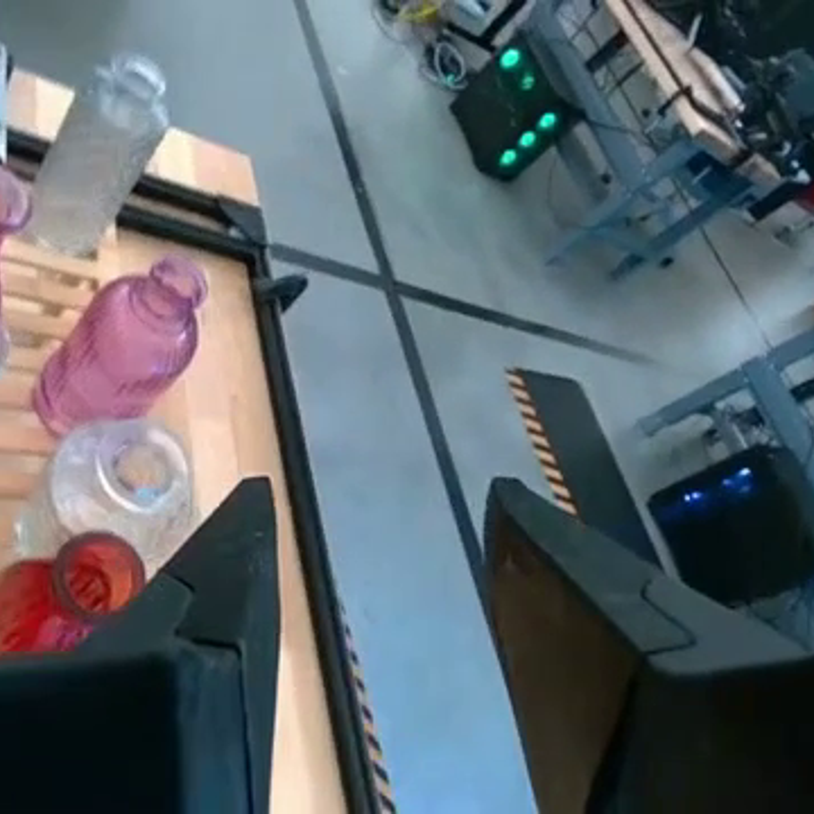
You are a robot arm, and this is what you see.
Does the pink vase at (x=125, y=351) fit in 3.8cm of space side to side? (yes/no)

No.

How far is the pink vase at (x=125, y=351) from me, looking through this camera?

About 37.6cm.

